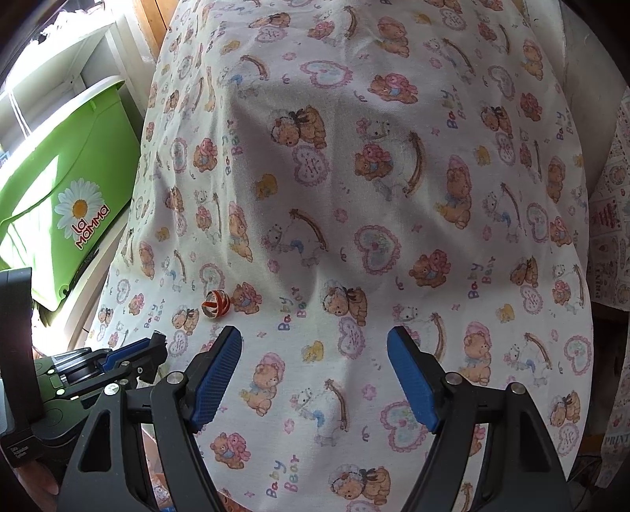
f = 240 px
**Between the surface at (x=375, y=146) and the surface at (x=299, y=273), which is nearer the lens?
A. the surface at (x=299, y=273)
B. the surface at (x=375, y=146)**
B. the surface at (x=375, y=146)

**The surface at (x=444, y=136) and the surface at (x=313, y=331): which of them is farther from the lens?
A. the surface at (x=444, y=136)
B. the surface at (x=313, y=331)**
B. the surface at (x=313, y=331)

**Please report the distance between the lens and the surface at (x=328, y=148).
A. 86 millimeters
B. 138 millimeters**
B. 138 millimeters

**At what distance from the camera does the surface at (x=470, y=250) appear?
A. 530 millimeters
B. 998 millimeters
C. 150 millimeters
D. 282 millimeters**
C. 150 millimeters

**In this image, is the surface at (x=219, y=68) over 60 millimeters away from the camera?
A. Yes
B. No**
A. Yes

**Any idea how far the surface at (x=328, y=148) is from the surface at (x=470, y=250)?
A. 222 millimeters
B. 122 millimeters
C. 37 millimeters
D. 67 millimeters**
B. 122 millimeters

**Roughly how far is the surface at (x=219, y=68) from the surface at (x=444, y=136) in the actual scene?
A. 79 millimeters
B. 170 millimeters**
B. 170 millimeters

